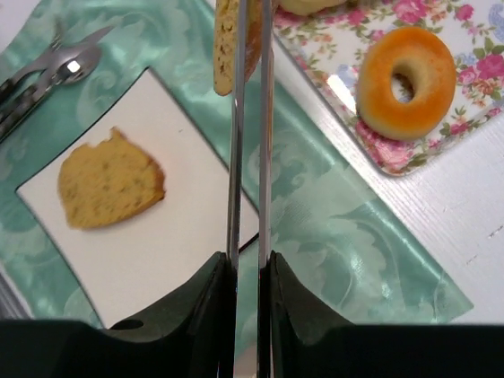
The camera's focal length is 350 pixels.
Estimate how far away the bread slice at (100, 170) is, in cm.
37.9
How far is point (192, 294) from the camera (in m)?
0.098
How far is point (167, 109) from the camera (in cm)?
37.1
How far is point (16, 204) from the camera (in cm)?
42.6
